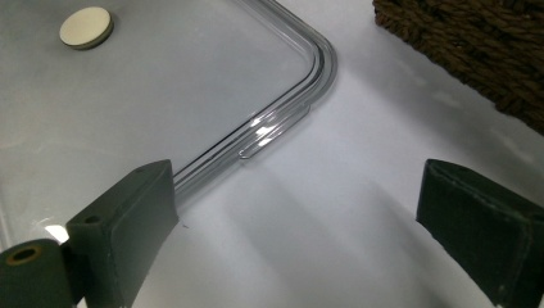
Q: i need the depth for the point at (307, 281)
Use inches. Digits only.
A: 4.2
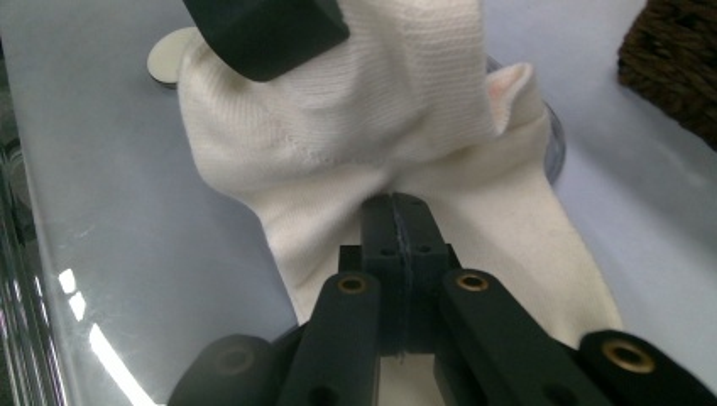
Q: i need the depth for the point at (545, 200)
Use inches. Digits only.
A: 3.8
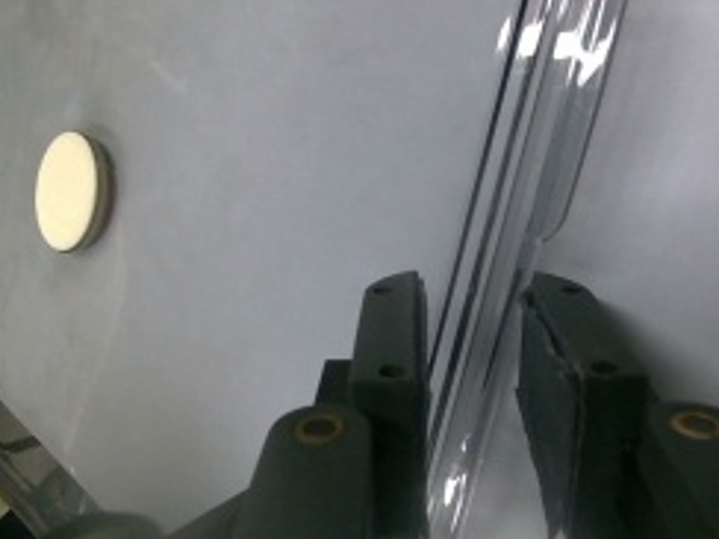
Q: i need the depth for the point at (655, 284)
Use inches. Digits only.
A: 3.8
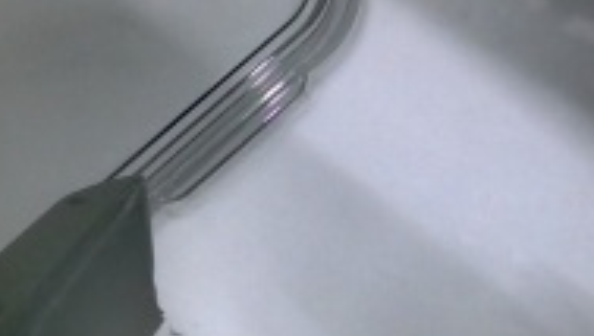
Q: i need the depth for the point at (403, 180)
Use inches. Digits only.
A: 5.6
